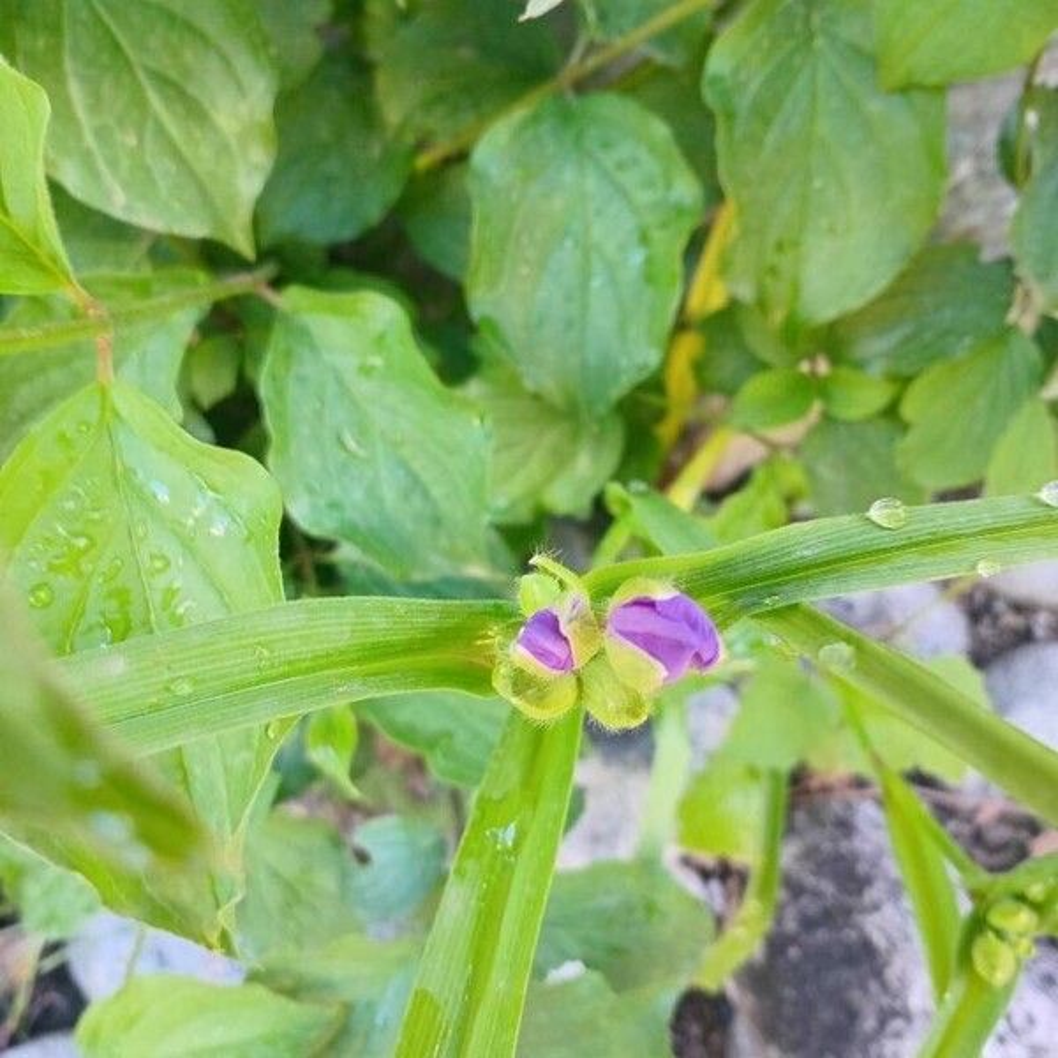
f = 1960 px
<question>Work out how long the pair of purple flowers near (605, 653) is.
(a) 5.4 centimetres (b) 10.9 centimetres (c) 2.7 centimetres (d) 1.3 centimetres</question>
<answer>(c)</answer>
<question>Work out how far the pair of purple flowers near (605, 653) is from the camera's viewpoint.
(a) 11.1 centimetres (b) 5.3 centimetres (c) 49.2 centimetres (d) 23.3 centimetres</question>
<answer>(d)</answer>
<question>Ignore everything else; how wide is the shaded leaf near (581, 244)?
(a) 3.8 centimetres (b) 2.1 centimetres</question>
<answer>(a)</answer>
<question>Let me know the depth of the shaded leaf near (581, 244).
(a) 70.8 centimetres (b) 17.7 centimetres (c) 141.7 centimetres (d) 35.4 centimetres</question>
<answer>(d)</answer>
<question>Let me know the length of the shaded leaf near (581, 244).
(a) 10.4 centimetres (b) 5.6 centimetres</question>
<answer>(b)</answer>
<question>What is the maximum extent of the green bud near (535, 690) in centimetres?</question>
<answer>1.1 centimetres</answer>
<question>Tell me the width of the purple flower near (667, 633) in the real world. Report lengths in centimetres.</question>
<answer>0.9 centimetres</answer>
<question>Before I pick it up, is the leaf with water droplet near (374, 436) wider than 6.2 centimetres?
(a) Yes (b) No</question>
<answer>(b)</answer>
